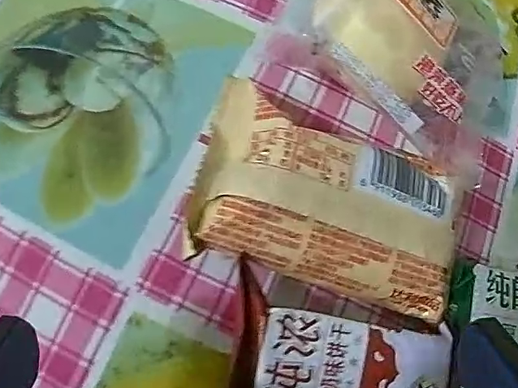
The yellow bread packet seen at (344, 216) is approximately 4.7 cm in width.
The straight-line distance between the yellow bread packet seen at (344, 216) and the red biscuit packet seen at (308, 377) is 5.0 cm.
